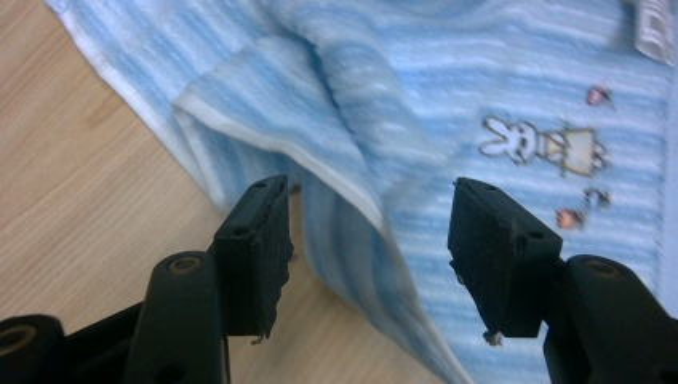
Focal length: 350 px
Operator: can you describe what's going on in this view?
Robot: a blue and white striped cloth lies rumpled on a light wood surface, with a fold sticking up near the middle. two black gripper fingers reach in from the bottom, one on each side of the fold. part of a pale, shiny object shows in the top right corner.
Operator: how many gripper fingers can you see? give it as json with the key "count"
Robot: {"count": 2}
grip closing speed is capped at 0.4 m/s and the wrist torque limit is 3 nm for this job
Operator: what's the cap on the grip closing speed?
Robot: 0.4 m/s
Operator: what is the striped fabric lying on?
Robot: a light wood surface
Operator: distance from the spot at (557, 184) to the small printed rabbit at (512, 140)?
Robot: Roughly 0.030 m
